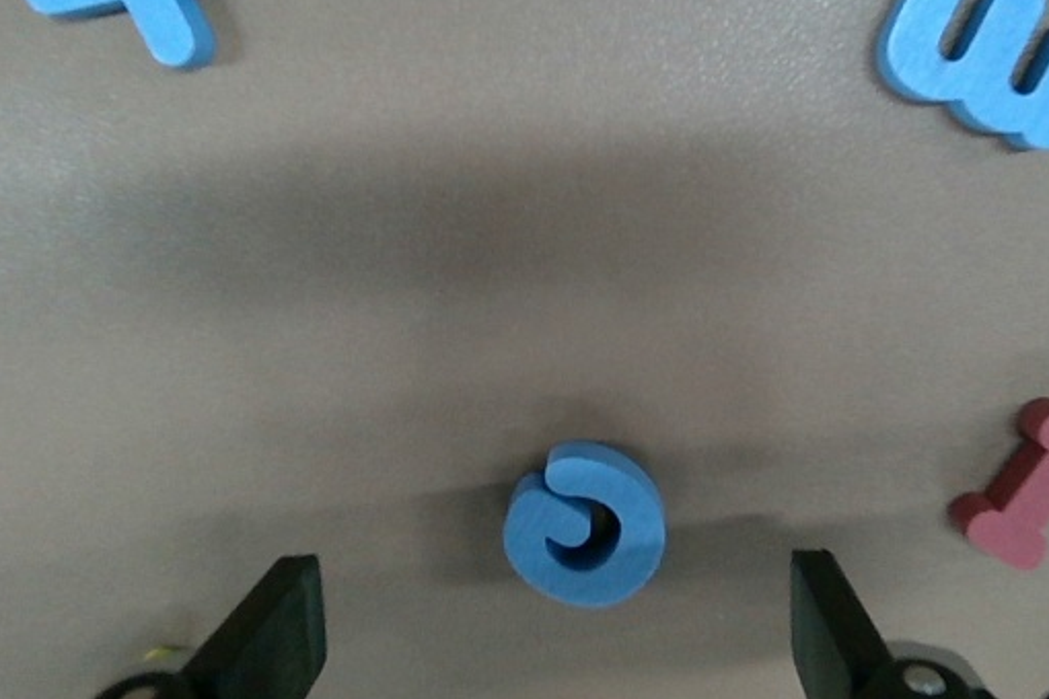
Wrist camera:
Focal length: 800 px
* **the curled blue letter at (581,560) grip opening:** 1.3 inches
